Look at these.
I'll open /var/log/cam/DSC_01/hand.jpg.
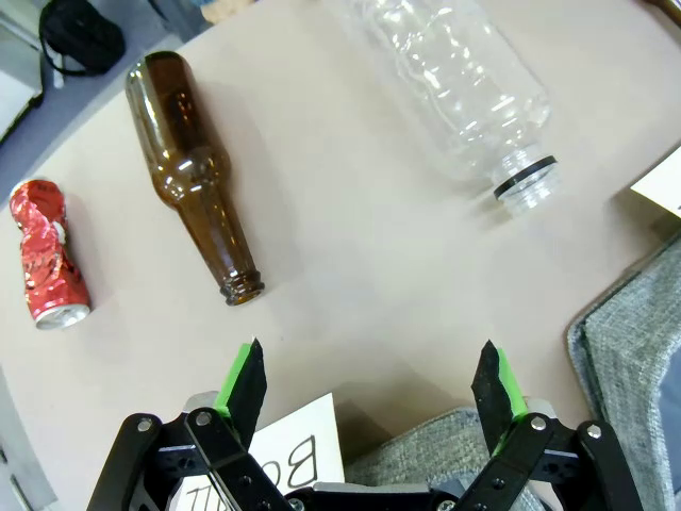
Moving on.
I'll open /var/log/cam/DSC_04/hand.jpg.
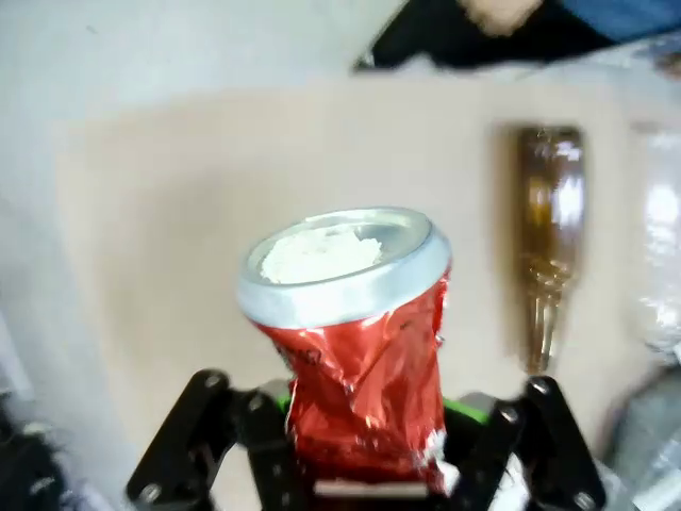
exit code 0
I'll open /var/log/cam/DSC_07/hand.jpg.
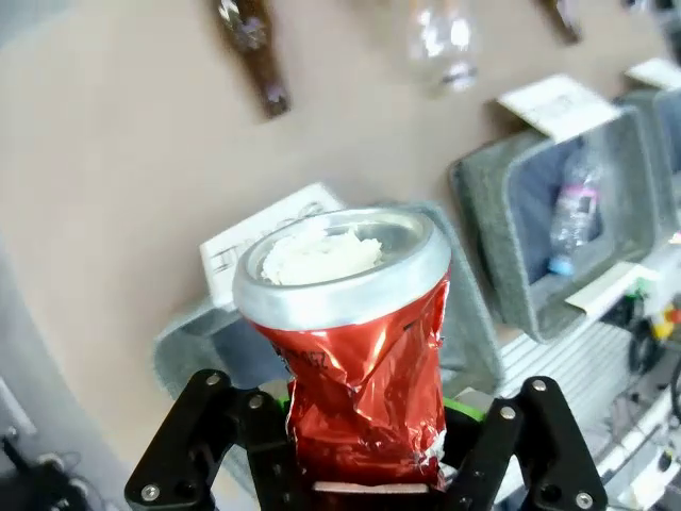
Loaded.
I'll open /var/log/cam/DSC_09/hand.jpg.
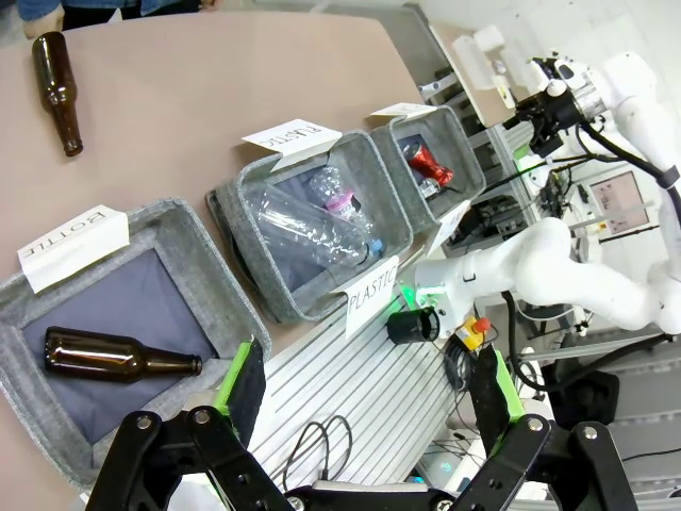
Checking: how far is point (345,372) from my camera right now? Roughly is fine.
The depth is 621mm.
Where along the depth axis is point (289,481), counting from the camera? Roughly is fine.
Depth: 496mm.
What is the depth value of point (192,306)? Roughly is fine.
The depth is 436mm.
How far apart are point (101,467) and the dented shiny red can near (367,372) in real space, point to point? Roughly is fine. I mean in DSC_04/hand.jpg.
Approximately 290mm.
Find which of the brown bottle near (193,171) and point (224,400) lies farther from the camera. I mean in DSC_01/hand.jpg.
It's the brown bottle near (193,171).
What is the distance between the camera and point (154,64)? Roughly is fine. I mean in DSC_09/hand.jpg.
It's 436mm away.
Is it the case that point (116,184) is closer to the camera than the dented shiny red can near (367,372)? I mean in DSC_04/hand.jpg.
no
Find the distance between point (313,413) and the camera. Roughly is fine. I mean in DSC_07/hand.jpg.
It's 95mm away.
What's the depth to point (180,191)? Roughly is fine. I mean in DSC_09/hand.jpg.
Approximately 438mm.
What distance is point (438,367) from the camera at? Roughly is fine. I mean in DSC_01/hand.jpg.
It's 232mm away.
